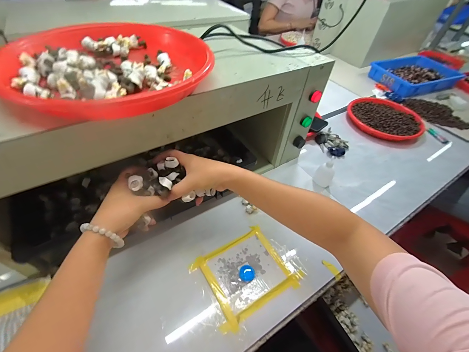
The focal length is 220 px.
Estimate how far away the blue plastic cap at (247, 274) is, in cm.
42.9
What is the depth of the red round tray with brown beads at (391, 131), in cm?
81.7
